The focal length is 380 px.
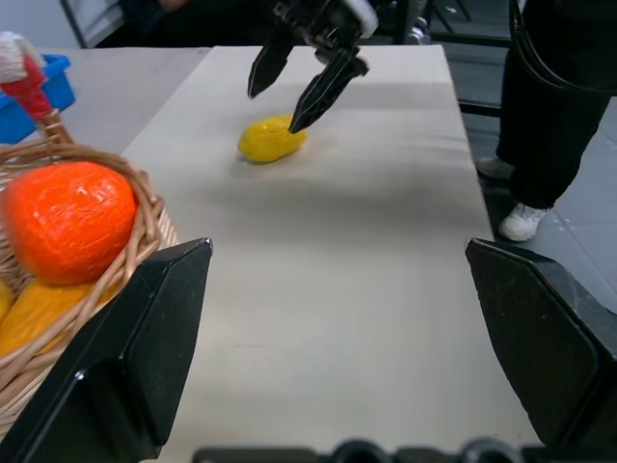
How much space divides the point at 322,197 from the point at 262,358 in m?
0.164

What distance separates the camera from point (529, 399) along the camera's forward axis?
7.5cm

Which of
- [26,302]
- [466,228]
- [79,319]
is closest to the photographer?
[79,319]

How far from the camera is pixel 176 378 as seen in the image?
0.250ft

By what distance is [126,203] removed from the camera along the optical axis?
0.704ft

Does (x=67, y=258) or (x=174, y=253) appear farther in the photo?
(x=67, y=258)

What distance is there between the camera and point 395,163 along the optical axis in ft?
1.261

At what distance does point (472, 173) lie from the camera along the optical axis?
1.198 ft

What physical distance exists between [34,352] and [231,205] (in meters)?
0.222

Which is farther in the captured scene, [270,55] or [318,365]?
[270,55]

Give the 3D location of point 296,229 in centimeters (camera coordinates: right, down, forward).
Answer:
(-0.8, -0.3, 32.8)

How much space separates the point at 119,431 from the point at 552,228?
147.3cm

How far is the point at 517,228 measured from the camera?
1.220 metres

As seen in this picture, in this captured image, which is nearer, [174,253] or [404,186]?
[174,253]

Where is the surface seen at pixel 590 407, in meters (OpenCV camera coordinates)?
(0.046, 0.028, 0.061)

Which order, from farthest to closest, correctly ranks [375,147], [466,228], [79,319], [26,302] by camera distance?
[375,147], [466,228], [26,302], [79,319]

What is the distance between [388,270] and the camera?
0.947ft

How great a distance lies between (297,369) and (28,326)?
0.508 ft

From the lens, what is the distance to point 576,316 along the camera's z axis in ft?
0.207

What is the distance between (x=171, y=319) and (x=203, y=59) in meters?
0.658

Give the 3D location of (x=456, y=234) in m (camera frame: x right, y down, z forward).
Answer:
(0.122, 0.002, 0.309)

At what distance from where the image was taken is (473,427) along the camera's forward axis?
0.681 ft

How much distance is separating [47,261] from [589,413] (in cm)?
22.5
